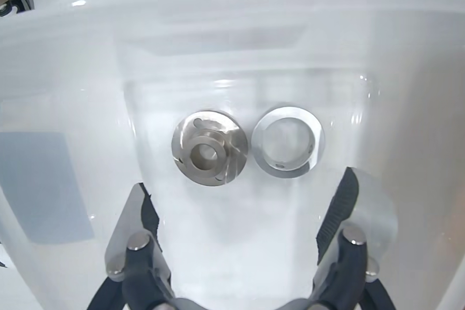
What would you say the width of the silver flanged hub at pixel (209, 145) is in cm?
It's about 5.7 centimeters across.

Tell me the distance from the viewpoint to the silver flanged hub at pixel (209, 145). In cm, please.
Depth: 15.6 centimeters.

